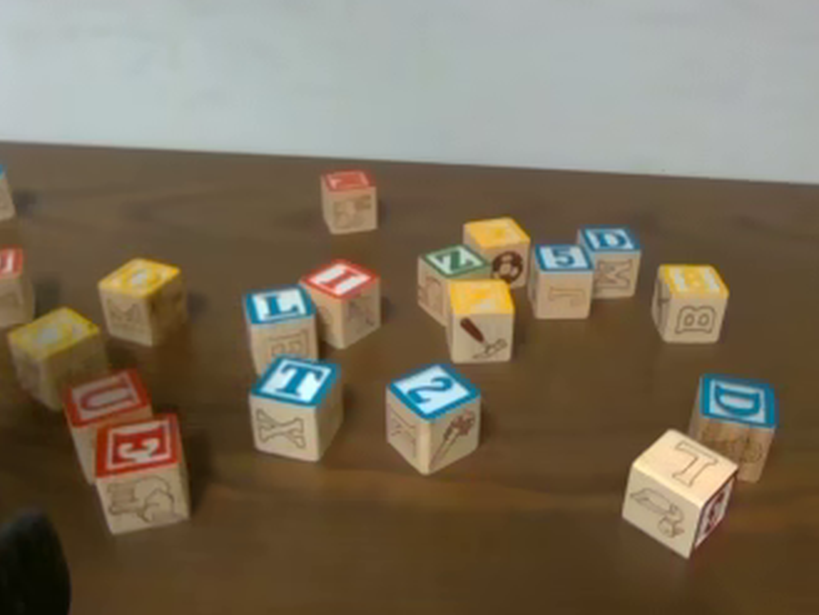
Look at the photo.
Q: left or right: which way does the pale block located at (688, 292) go to reach the cube located at (297, 397)?
A: left
Q: Would a 9 inches advance of the gripper push its fingertips past the spot where they're even with the pale block located at (688, 292)? (yes/no)
A: no
Q: With the pale block located at (688, 292) as the reference, is the cube located at (297, 397) down or up on screen?
A: down
